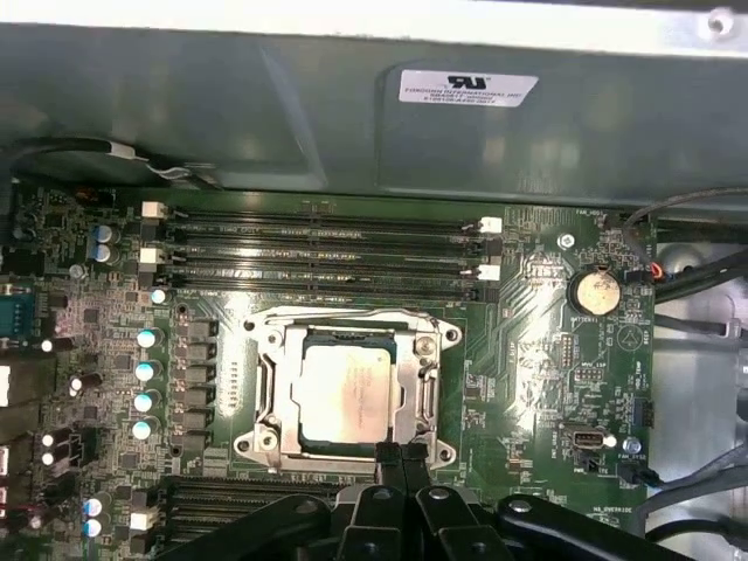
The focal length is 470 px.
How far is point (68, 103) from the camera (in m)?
0.132
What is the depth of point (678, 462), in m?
0.230
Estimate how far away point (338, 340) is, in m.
0.212
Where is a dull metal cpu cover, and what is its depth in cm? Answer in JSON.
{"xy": [423, 392], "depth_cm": 21.0}
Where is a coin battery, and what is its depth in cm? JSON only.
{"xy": [595, 291], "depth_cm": 21.2}
